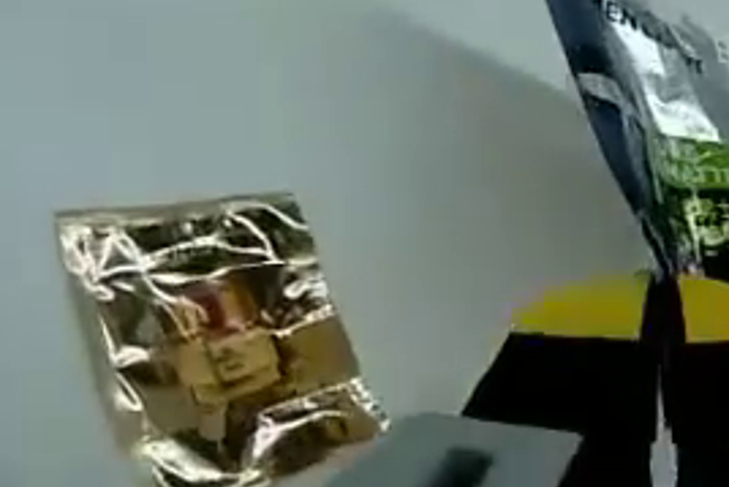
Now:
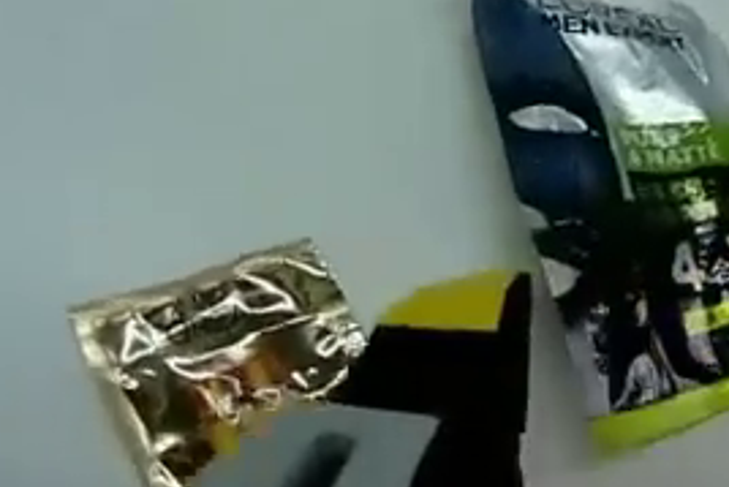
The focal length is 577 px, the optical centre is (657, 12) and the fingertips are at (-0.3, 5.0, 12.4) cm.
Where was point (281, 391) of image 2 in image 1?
[247, 326]
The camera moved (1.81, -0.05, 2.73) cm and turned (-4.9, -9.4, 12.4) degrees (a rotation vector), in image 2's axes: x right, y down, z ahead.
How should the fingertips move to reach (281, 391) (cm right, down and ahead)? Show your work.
In image 1: (247, 326)
Lens distortion: too large to triangulate
Depth by eye: about 7.7 cm
Right of the camera: about -7.5 cm
Down from the camera: about 7.5 cm
Offset = (right, down, depth) - fingertips = (-7.5, 7.5, 7.7) - (-0.3, 5.0, 12.4) = (-7.2, 2.5, -4.7) cm
Would the fingertips close on that exact spot? no
